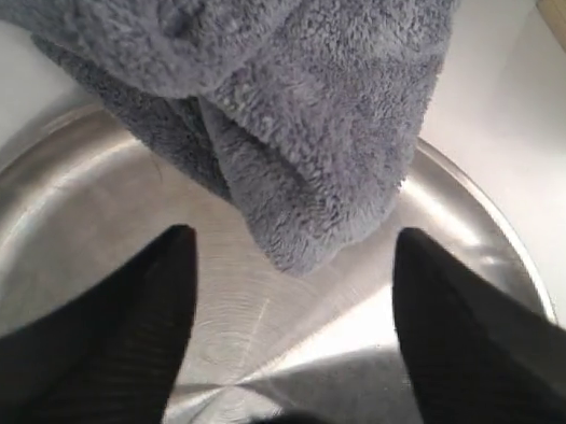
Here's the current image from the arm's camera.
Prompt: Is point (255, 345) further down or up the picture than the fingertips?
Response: down

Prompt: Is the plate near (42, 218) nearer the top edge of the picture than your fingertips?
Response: yes

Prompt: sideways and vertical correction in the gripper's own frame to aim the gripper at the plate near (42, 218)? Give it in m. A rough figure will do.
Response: 0.10 meters to the left, 0.03 meters down

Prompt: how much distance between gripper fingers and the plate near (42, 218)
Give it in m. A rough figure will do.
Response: roughly 0.14 meters

